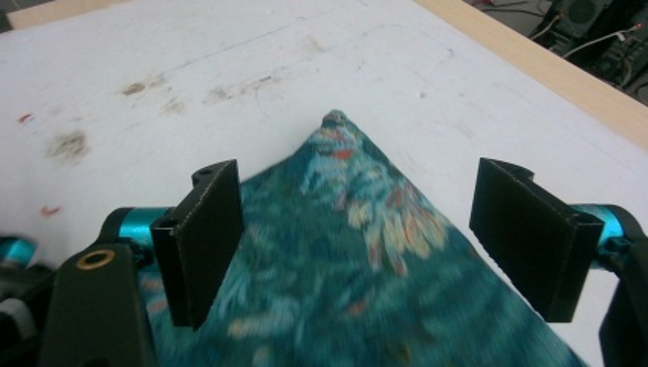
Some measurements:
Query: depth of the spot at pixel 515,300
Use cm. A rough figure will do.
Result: 16 centimetres.
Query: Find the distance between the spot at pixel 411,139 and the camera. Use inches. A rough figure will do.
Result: 9 inches.
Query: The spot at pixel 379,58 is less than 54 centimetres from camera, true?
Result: Yes.
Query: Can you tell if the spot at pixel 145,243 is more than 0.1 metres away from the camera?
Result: No.
